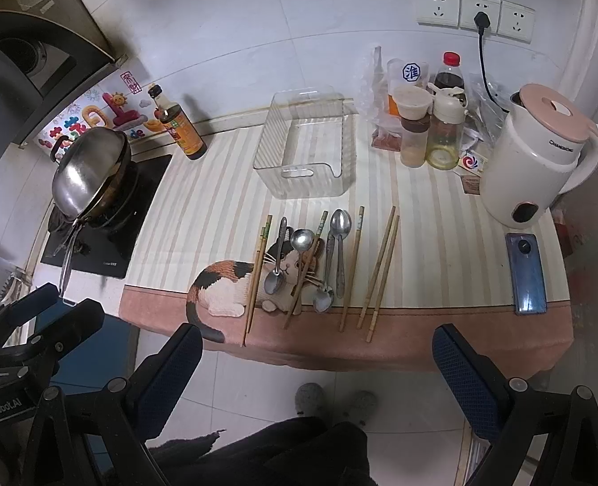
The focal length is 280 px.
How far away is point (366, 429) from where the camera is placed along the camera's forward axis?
3.122 ft

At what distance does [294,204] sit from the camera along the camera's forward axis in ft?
1.830

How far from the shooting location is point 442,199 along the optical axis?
481mm

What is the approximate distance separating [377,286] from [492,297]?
0.209 meters

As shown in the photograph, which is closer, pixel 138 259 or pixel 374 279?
pixel 374 279

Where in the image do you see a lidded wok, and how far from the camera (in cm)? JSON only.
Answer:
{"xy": [89, 171], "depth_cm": 53.9}

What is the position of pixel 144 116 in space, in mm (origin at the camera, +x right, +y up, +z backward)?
(-490, 396, -698)

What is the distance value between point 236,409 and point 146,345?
2.200 feet

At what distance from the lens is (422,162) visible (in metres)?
0.517

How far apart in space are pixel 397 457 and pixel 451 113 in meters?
1.254

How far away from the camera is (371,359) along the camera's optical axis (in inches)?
15.70

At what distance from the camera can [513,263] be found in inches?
15.08

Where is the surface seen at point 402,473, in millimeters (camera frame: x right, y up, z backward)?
(430, -1004, -815)

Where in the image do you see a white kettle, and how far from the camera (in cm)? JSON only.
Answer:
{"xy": [538, 153], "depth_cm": 26.3}

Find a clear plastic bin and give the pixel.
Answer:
(306, 142)

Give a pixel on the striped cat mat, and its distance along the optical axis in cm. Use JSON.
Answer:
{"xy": [212, 211], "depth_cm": 60.7}

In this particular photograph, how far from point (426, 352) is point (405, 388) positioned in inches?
31.74

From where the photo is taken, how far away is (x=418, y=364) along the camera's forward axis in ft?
1.278

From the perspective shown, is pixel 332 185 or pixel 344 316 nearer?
pixel 344 316

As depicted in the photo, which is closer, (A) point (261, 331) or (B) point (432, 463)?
(A) point (261, 331)

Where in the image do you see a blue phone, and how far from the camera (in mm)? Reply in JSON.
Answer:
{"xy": [526, 273], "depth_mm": 365}

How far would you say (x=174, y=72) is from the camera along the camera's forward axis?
1.843 feet
